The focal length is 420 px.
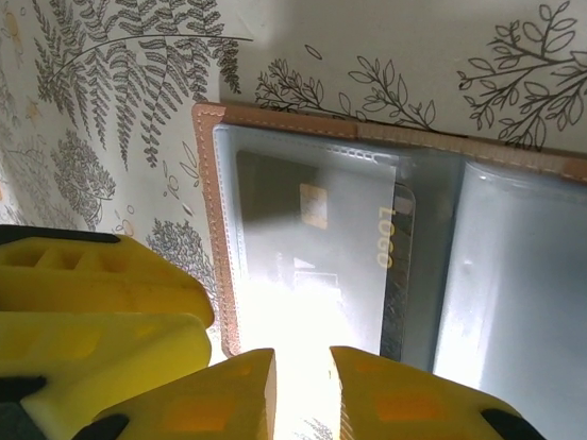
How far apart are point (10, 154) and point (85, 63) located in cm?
15.9

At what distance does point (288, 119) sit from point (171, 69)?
54 mm

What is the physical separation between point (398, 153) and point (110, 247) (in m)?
0.090

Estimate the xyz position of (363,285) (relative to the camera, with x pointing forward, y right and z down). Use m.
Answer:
(0.114, 0.019, 0.018)

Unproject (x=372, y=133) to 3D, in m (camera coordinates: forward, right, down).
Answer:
(0.098, 0.019, -0.021)

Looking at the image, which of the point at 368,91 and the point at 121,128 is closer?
the point at 368,91

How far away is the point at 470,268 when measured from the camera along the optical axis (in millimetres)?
91

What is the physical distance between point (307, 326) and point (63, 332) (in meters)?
0.072

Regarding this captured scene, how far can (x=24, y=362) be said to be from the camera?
3.33 inches

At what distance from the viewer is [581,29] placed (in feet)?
0.219

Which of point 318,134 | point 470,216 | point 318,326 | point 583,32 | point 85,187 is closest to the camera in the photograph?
point 583,32

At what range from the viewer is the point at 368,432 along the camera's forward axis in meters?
0.059

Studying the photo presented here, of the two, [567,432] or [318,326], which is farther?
[318,326]

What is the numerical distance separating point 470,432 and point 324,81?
80 millimetres

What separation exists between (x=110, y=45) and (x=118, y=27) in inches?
0.43

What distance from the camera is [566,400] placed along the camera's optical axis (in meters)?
0.085

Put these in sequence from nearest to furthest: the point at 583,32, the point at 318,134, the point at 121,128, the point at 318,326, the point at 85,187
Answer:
the point at 583,32 → the point at 318,134 → the point at 318,326 → the point at 121,128 → the point at 85,187

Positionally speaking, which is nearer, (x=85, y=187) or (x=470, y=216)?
(x=470, y=216)

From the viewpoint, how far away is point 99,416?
0.214 feet

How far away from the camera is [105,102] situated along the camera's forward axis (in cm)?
17.6

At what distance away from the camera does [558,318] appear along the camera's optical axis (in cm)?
8.2

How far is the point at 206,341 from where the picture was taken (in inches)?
4.23

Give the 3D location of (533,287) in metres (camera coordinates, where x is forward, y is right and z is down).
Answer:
(0.083, 0.048, 0.014)
